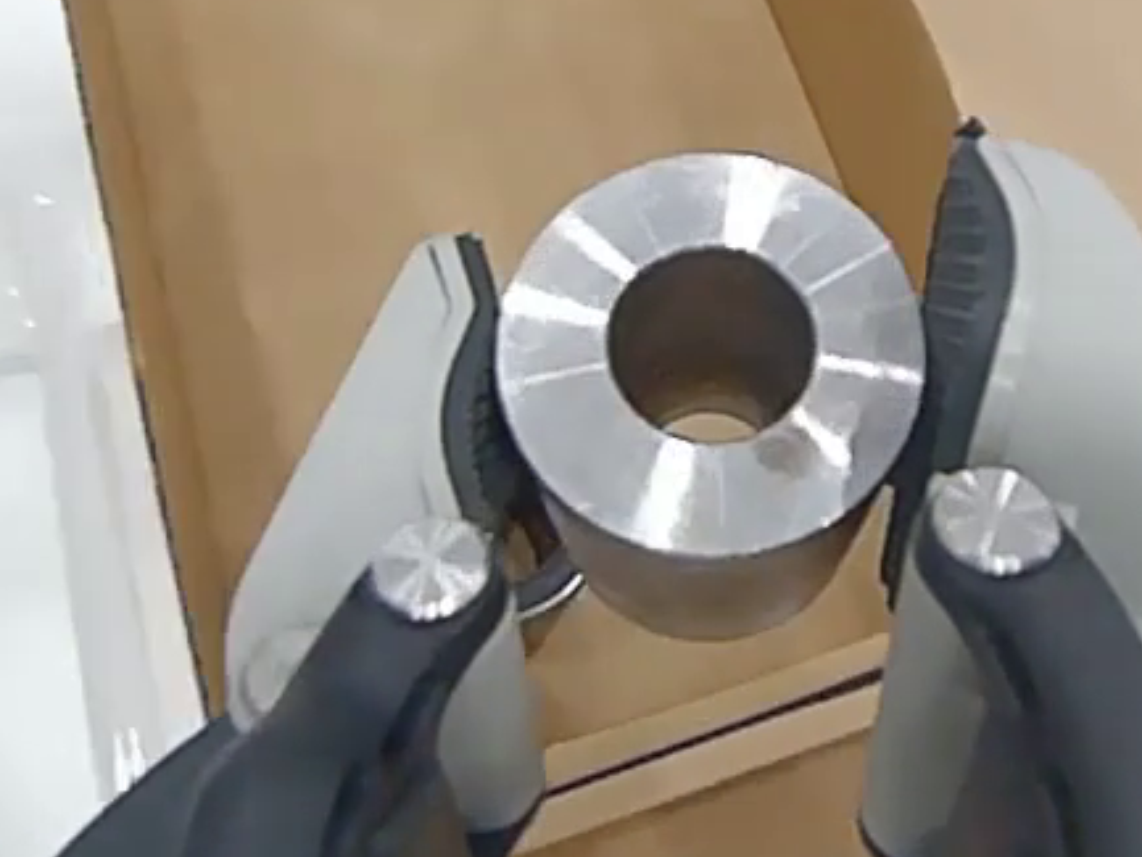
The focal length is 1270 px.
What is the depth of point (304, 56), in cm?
37.6
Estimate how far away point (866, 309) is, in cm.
11.5
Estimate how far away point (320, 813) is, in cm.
7.2
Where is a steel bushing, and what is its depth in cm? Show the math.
Position in the image: (697, 475)
Edge pixels: (535, 476), (913, 294)
Size in pixels = sqrt((913 - 535)^2 + (476 - 294)^2) = 420 px
Physical size ≈ 3.7 cm
Distance = focal length * physical size / size in pixels = 1270 * 3.7 / 420 = 11.2 cm
